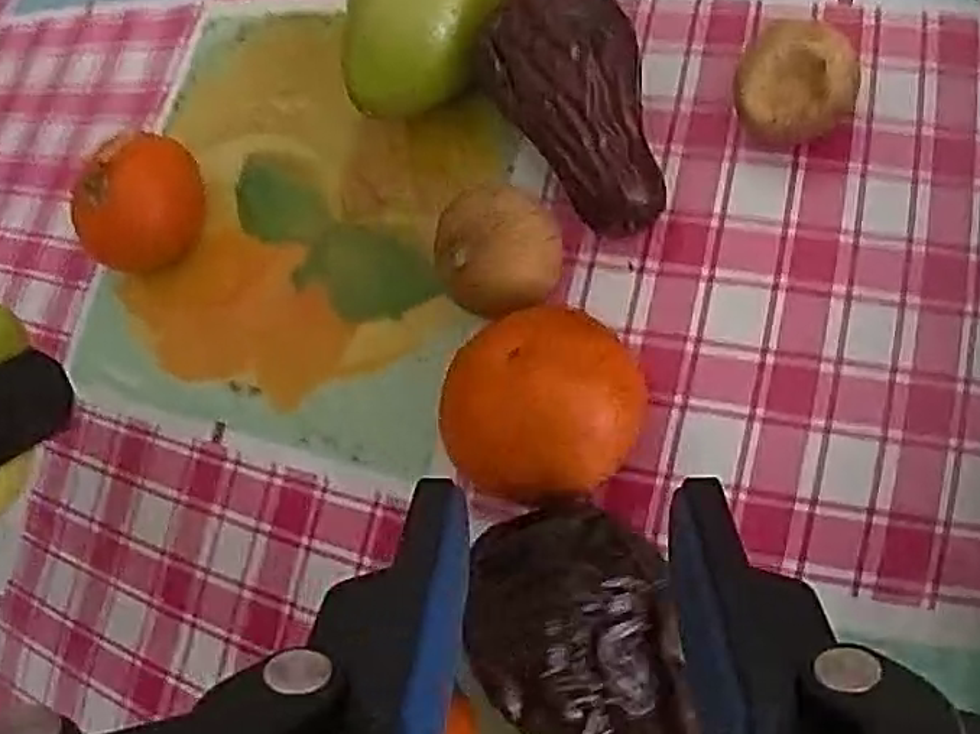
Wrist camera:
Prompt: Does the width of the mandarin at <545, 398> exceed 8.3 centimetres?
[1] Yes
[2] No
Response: 2

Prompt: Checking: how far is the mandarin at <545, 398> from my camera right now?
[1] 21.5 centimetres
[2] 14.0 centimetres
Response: 2

